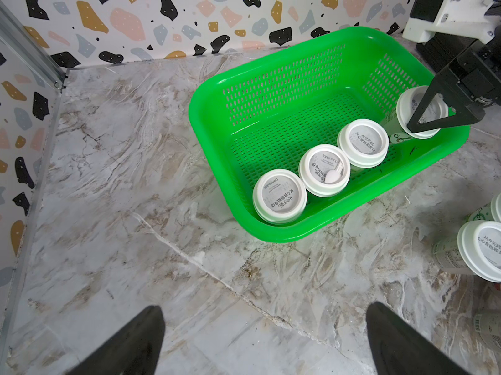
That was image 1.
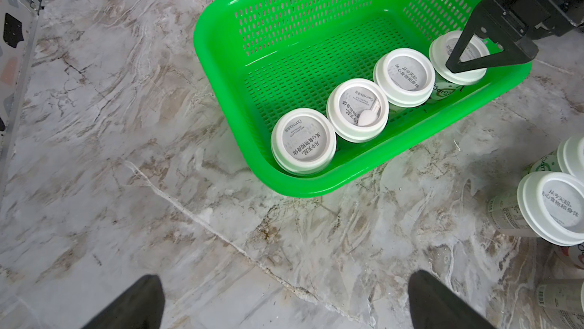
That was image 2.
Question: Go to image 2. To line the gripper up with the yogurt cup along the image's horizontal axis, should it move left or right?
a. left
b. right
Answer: b

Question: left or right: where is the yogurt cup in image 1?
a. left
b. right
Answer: b

